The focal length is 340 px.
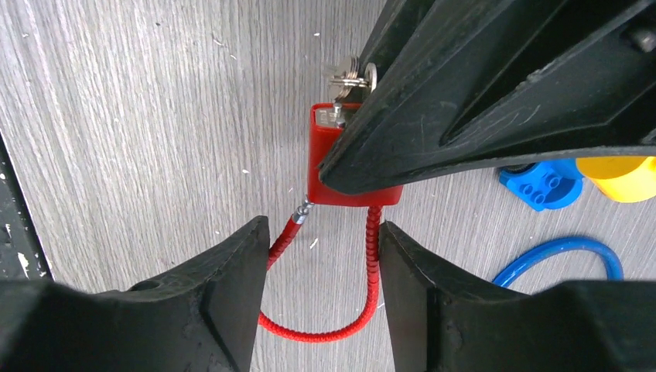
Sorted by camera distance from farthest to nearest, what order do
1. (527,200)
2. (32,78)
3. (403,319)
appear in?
(527,200)
(32,78)
(403,319)

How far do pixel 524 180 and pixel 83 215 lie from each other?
300 mm

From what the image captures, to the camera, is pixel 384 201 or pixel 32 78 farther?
pixel 32 78

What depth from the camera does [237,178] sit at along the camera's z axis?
0.220 metres

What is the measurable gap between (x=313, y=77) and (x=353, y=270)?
0.155 metres

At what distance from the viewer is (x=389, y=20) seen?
100 millimetres

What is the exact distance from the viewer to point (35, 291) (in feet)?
0.113

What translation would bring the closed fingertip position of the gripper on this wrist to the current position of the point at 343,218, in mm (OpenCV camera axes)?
(13, 6, 102)

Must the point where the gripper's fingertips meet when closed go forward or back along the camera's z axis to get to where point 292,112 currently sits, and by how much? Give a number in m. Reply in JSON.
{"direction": "forward", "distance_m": 0.061}

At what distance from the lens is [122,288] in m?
0.235

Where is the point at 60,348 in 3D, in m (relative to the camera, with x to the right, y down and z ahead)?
(-0.031, 0.018, 0.038)

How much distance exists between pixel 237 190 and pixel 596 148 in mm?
190

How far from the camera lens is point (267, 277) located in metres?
0.258

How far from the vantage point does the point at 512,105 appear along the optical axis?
85mm

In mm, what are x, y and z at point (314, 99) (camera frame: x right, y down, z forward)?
(-10, -55, 210)

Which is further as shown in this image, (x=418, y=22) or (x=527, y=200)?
(x=527, y=200)

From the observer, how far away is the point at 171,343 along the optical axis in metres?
0.058

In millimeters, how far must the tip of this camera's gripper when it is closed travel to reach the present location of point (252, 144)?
90

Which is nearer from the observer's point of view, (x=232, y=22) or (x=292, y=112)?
(x=232, y=22)

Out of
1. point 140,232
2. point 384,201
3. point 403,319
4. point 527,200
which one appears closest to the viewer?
point 403,319

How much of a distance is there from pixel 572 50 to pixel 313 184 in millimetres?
73

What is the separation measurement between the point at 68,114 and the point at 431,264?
0.672ft

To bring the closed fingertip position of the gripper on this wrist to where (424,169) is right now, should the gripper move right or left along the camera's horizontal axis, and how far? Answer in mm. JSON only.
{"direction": "right", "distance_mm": 31}

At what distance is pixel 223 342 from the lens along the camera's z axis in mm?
84

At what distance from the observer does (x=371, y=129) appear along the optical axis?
0.288ft

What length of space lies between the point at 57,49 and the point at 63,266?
13.7 cm

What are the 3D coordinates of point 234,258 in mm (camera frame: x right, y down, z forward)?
(-27, 20, 96)
